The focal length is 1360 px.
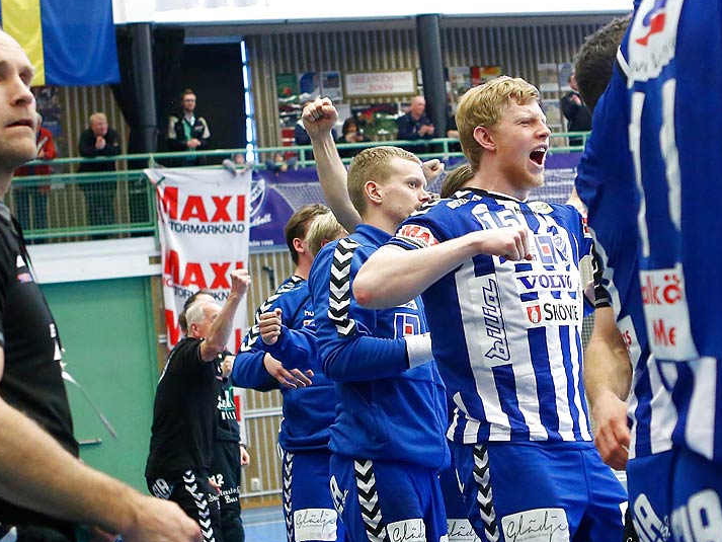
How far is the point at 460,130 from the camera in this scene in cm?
414

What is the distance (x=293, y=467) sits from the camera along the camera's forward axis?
597cm

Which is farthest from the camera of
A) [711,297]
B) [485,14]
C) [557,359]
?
[485,14]

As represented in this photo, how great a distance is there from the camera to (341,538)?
560 centimetres

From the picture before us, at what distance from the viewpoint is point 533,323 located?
12.6ft

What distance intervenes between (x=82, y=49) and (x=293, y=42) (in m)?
6.24

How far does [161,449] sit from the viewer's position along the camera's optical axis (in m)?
7.09

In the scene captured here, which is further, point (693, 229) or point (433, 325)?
point (433, 325)

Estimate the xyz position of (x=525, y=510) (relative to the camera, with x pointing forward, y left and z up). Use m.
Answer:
(3.72, -0.45, -0.66)

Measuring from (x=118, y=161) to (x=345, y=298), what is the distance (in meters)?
13.4

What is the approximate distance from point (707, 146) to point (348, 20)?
1864cm

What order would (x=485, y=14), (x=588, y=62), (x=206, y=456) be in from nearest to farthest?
1. (x=588, y=62)
2. (x=206, y=456)
3. (x=485, y=14)

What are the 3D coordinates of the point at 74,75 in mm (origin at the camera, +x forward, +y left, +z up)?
(15094, 3089, 2127)

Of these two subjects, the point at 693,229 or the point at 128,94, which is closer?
the point at 693,229

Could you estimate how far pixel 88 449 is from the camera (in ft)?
55.8

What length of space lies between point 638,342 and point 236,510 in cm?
557

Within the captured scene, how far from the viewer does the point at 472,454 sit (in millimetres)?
3921

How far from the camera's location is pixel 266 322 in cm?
596

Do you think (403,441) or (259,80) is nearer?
(403,441)

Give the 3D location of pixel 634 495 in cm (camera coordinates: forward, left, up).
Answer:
(210, -43, -35)

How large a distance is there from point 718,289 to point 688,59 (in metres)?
0.32

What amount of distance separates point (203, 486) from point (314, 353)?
1658mm

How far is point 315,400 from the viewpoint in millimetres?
6012
